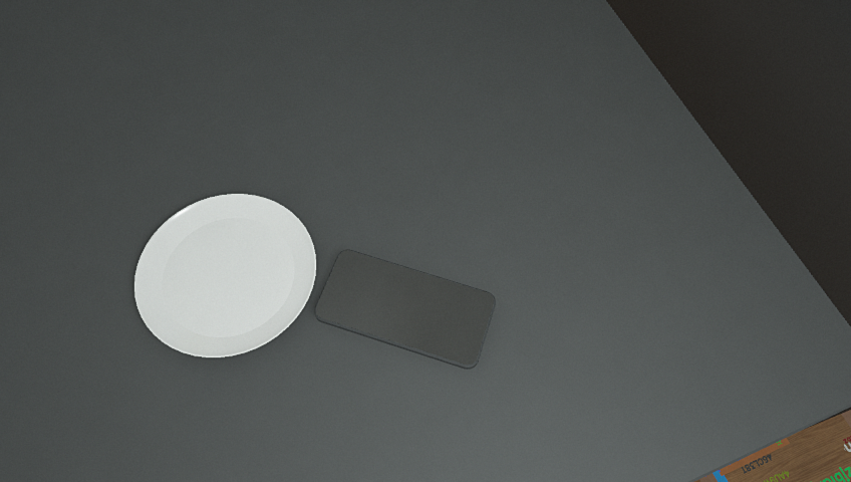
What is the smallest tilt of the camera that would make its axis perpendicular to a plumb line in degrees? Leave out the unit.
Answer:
63
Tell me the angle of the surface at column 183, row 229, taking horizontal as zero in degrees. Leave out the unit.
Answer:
22
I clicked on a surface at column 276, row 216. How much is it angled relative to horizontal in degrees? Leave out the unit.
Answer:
24
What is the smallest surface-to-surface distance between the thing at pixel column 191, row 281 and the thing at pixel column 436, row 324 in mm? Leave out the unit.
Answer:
9
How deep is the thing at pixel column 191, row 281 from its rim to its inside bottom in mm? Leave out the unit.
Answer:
9
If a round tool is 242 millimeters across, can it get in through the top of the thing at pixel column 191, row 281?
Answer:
nope
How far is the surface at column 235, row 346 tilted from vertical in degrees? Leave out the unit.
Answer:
64
